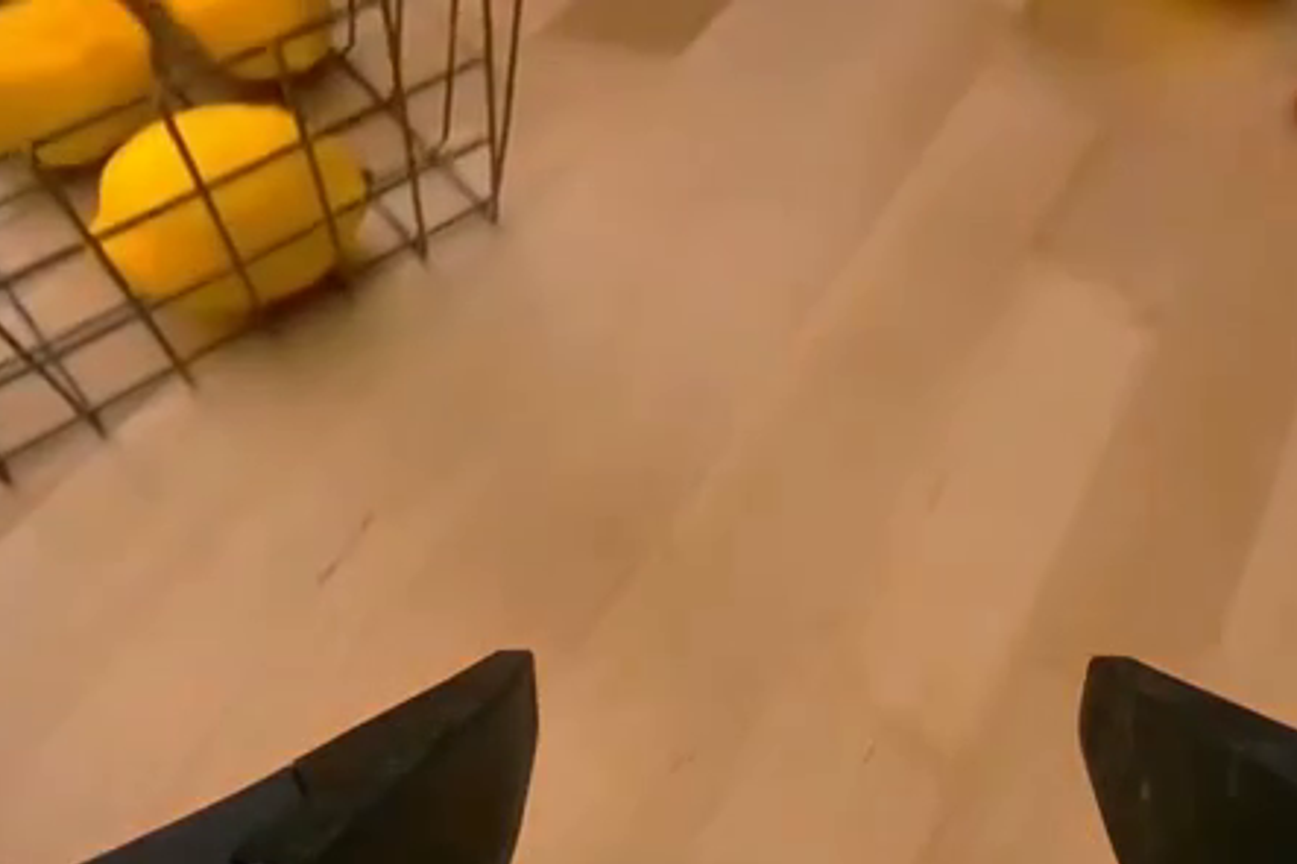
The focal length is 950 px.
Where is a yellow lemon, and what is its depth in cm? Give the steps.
Position in the image: (165, 247)
Endpoints: (229, 103), (229, 311)
Apparent span = 311 - 103 = 208 px
Real span ≈ 5.4 cm
Depth = focal length × real span / apparent span = 950 × 5.4 / 208 = 24.7 cm
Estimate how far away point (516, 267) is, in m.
0.29
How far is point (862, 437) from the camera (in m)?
0.27
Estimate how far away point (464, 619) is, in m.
0.24
